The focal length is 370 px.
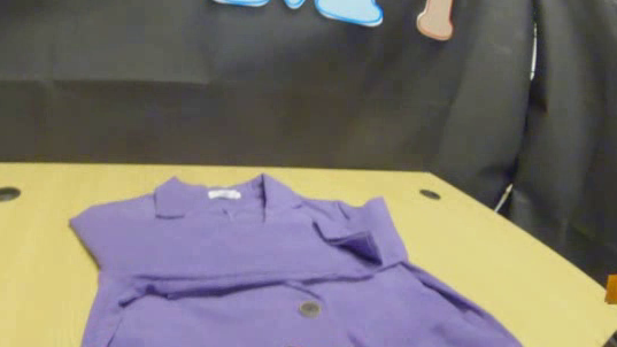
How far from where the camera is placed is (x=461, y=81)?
2.968 ft

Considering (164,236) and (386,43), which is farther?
(386,43)

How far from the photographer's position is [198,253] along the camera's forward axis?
16.14 inches

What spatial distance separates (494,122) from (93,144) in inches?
42.18

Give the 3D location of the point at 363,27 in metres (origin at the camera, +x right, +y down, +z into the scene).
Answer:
(0.143, -0.365, 0.762)

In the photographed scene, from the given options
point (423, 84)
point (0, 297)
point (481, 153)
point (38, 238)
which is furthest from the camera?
point (481, 153)

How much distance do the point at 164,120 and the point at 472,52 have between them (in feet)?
2.627

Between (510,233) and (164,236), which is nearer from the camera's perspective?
(164,236)

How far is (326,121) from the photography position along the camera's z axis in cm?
84.3

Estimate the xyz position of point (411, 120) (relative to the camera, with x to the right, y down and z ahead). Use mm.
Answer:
(276, -155, 928)

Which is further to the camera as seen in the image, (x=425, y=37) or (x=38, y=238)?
(x=425, y=37)

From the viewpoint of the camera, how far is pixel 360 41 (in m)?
0.775

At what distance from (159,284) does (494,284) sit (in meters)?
0.501

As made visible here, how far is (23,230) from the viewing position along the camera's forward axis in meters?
0.377

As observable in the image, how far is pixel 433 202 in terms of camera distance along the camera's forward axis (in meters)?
0.820

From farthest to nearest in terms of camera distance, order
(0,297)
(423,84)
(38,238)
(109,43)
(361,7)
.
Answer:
(423,84)
(361,7)
(109,43)
(38,238)
(0,297)

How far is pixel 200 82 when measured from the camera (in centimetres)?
69.6

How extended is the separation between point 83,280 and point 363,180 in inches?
26.13

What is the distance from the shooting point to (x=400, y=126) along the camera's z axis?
92.7 cm

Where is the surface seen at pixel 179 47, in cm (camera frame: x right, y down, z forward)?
(-23.7, -28.5, 65.1)

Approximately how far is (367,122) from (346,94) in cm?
10.0

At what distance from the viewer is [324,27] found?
733mm

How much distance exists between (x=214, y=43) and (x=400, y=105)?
0.477m
